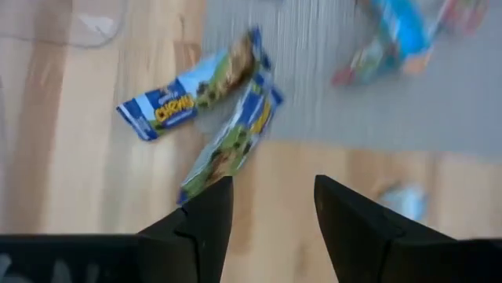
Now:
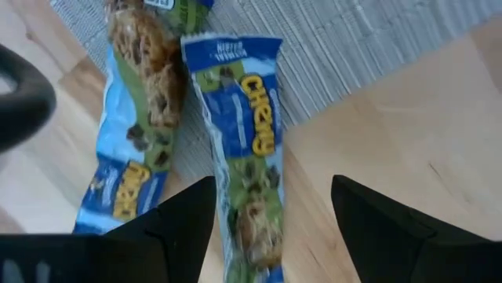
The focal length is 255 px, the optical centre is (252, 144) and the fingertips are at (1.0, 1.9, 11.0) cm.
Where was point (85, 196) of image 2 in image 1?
[153, 91]
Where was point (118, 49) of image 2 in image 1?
[228, 53]
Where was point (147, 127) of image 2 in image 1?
[211, 87]
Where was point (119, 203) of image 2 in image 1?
[164, 108]
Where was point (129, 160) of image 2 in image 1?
[188, 93]
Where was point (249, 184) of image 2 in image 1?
[237, 140]
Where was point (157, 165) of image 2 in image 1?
[199, 105]
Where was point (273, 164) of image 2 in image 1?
[252, 141]
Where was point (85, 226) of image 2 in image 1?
[137, 104]
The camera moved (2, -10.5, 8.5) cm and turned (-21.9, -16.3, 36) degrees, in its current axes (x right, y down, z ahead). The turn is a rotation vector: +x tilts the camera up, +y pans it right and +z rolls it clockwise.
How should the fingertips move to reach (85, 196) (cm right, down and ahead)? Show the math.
Same point in image 1: (153, 91)
Lens distortion: small
With the camera's turn undone = (153, 91) rotated by (21.9, 16.3, -36) degrees = (178, 44)
Parallax in y = 44 − 196 = -152 px
Pixels from centre = 44 − 144 = -100 px
Depth = (focal length × move down − pixels from centre × move ahead) ÷ parallax = (255 × (-10.5) − (-100) × 8.5) ÷ (-152) = (-2677.5 − (-850)) ÷ (-152) = -1827.5 ÷ (-152) = 12.0 cm
Right of the camera ≈ -8.0 cm
Down from the camera ≈ 2.5 cm
From the fingertips = (right, down, depth) − fingertips = (-8.0, 2.5, 12.0) − (1.0, 1.9, 11.0) = (-9.0, 0.6, 1.0) cm
Between the fingers? no
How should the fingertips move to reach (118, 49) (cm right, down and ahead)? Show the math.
Same point in image 1: (228, 53)
Lens distortion: small
With the camera's turn undone = (228, 53) rotated by (21.9, 16.3, -36) degrees = (206, -53)
Parallax in y = -53 − 49 = -102 px
Pixels from centre = -53 − 144 = -197 px
Depth = (focal length × move down − pixels from centre × move ahead) ÷ parallax = (255 × (-10.5) − (-197) × 8.5) ÷ (-102) = (-2677.5 − (-1674.5)) ÷ (-102) = -1003 ÷ (-102) = 9.8 cm
Right of the camera = (x − centre x) × depth ÷ focal length = (118 − 252) × 9.8 ÷ 255 = -5.1 cm
Down from the camera = (y − centre y) × depth ÷ focal length = (49 − 144) × 9.8 ÷ 255 = -3.7 cm
From the fingertips = (right, down, depth) − fingertips = (-5.1, -3.7, 9.8) − (1.0, 1.9, 11.0) = (-6.1, -5.6, -1.2) cm
Between the fingers? no
